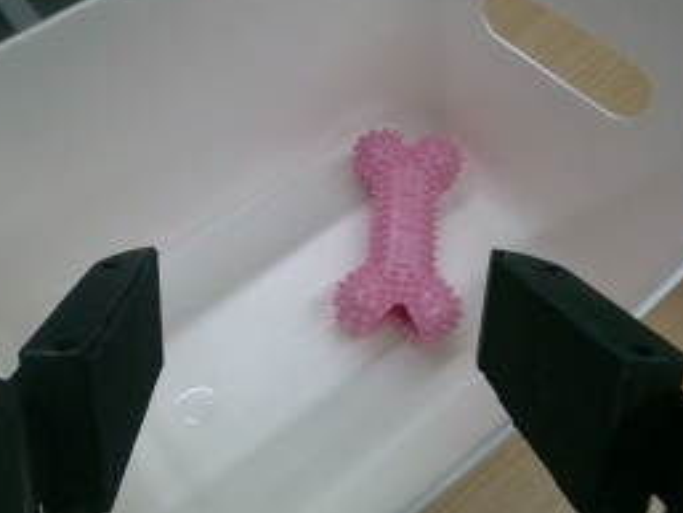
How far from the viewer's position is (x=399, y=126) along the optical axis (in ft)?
1.108

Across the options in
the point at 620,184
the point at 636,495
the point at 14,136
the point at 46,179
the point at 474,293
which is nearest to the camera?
the point at 636,495

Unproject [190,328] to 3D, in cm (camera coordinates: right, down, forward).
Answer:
(-7.6, 3.6, 28.3)

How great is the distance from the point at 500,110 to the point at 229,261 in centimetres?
15.5

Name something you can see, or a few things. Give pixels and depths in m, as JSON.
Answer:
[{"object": "pink spiky bone toy", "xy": [399, 240], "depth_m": 0.280}]

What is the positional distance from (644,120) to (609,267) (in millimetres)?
69

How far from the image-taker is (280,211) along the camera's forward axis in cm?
31.7

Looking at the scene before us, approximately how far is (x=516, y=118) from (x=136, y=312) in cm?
24.7

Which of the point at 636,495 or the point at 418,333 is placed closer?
the point at 636,495

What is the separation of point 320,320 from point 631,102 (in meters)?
0.244

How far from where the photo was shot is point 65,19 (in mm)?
181

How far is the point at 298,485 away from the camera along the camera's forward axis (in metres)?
0.253

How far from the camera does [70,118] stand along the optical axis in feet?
0.680

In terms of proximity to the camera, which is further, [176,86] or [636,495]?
[176,86]

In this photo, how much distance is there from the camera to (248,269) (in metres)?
0.300

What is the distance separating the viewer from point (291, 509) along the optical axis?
248 mm

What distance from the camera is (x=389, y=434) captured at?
268 mm

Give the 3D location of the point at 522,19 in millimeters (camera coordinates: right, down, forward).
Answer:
(122, -162, 413)
